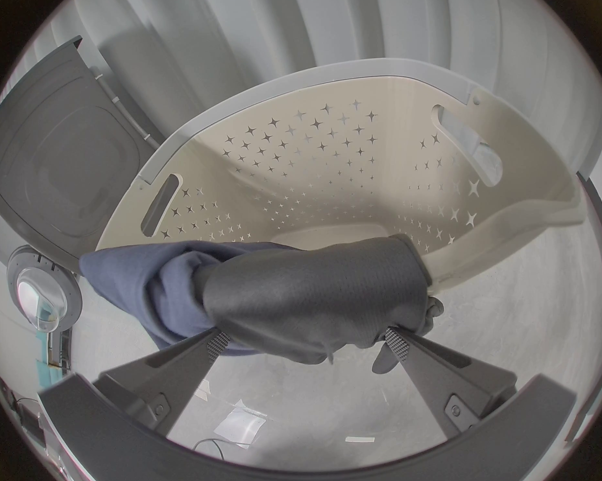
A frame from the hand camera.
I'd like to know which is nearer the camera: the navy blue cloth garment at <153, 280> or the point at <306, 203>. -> The navy blue cloth garment at <153, 280>
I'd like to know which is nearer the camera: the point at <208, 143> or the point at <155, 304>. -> The point at <155, 304>
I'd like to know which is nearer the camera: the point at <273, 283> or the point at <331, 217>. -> The point at <273, 283>
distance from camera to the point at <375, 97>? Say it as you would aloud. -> Seventeen centimetres
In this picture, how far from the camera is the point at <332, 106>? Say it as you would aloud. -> Nineteen centimetres
